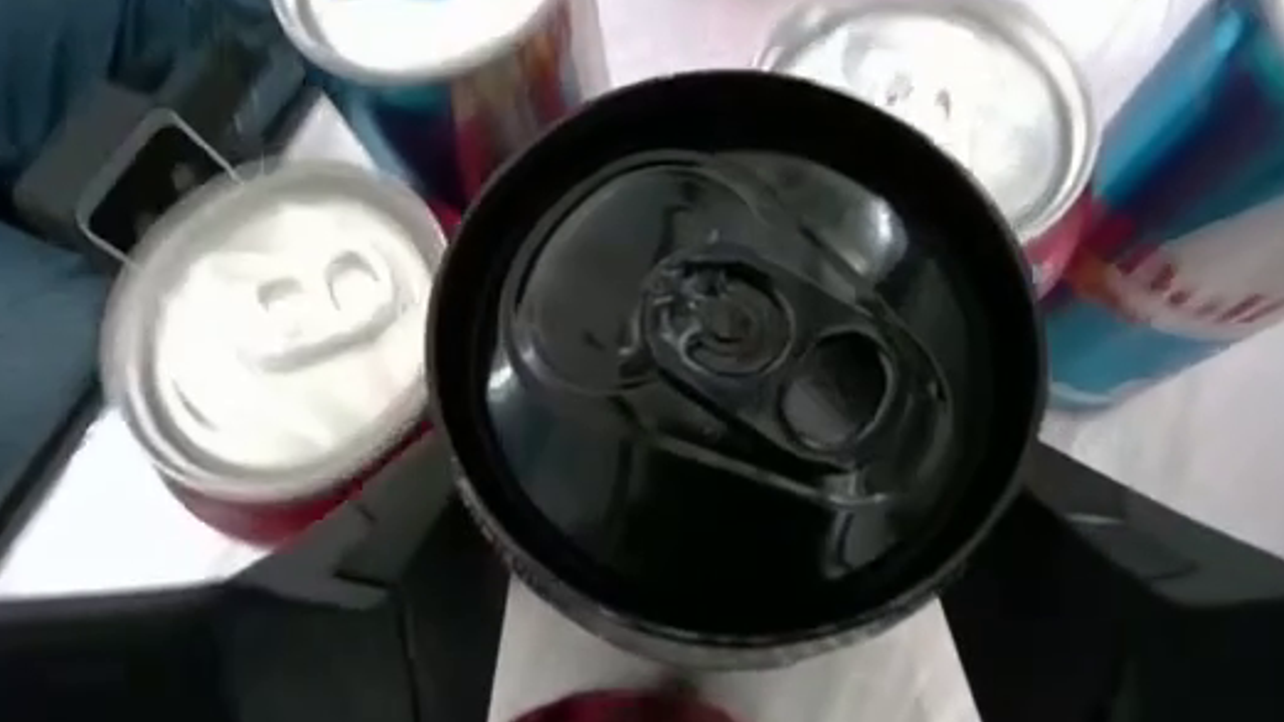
Let's figure out how wide the black-topped can at pixel [740, 351] is.
Answer: 2.3 inches
Next, the distance between the black can at pixel [496, 533] and the black-topped can at pixel [740, 351].
Answer: 1.2 inches
